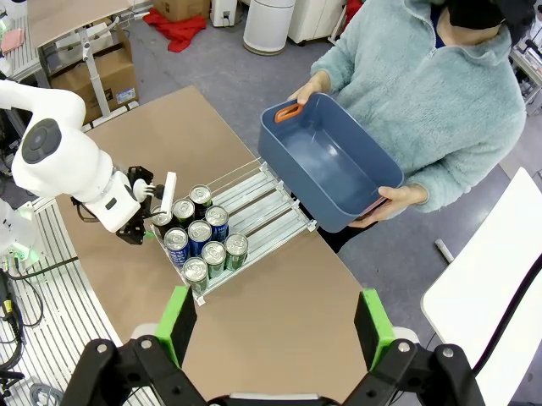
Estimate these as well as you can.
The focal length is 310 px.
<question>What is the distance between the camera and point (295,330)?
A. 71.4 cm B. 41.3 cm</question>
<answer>A.</answer>
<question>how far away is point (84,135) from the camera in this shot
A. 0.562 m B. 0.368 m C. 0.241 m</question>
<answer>B.</answer>
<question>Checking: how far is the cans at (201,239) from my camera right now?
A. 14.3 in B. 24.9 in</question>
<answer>B.</answer>
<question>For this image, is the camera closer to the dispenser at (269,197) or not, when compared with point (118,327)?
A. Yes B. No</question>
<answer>B.</answer>
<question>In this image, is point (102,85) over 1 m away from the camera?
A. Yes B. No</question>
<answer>A.</answer>
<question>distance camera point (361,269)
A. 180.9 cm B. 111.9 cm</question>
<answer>A.</answer>
